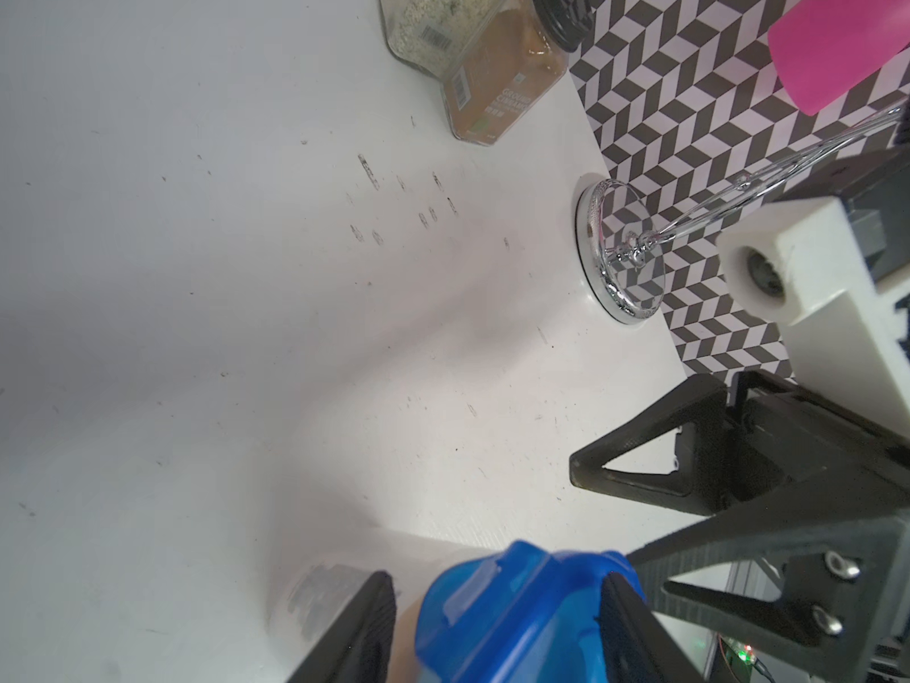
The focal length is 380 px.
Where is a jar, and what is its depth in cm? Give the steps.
Pixel: (512, 62)
Opposite edges: (478, 33), (548, 89)
Size in pixels = √((548 - 478)² + (89 - 33)²) = 90 px
Physical size ≈ 5.8 cm
Depth = focal length × physical size / size in pixels = 380 × 5.8 / 90 = 24.5 cm
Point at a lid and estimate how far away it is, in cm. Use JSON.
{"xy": [508, 613], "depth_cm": 8.2}
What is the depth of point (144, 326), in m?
0.160
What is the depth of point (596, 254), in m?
0.385
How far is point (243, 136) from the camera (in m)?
0.198
